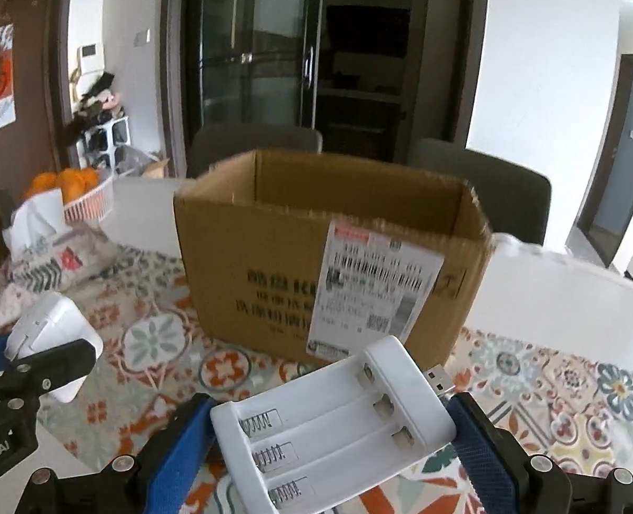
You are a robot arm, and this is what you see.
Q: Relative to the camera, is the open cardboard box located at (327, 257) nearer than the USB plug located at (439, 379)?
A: No.
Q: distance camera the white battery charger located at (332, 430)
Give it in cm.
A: About 10.0 centimetres from the camera.
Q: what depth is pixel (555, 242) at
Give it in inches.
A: Roughly 50.6 inches.
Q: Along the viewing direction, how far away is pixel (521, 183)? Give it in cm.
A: 66.2 centimetres from the camera.
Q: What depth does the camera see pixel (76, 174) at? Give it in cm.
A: 51.7 centimetres.
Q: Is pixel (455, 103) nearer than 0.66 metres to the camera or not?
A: No.
